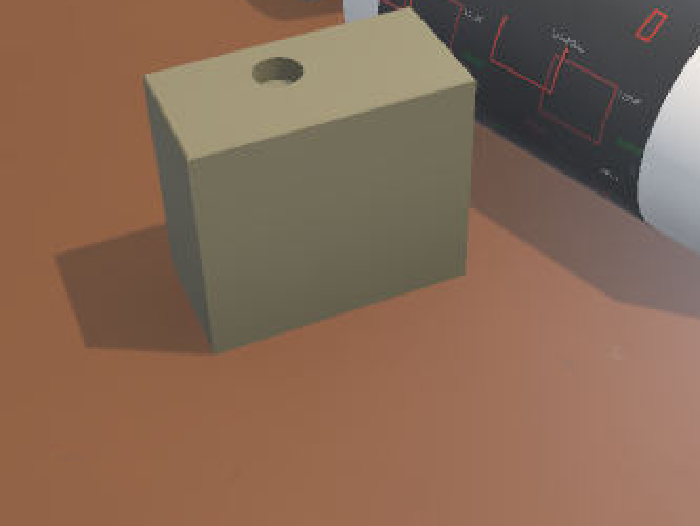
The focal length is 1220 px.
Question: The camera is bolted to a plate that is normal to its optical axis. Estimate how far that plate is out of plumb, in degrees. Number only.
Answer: 44

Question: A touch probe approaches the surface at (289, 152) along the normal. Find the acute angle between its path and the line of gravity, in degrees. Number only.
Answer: 90

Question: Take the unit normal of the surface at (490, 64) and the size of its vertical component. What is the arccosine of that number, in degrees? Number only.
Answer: 79

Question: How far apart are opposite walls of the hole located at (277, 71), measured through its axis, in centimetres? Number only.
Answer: 1.2

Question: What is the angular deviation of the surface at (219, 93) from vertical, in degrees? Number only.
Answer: 90

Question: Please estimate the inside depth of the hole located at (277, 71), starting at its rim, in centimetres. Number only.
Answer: 0.6

